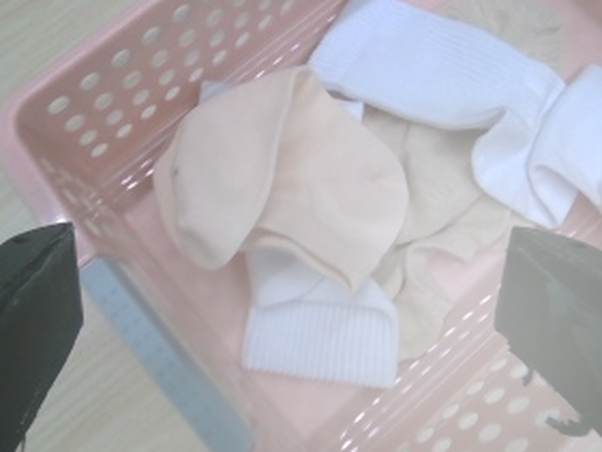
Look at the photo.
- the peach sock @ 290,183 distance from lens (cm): 20
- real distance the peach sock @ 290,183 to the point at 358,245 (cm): 4
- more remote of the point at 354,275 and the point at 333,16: point at 333,16
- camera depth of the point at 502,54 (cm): 25
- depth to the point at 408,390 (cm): 23
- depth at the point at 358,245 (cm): 20
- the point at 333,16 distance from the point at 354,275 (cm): 15
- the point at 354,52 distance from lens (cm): 24
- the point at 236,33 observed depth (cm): 22
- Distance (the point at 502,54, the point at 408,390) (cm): 17
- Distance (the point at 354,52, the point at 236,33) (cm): 6
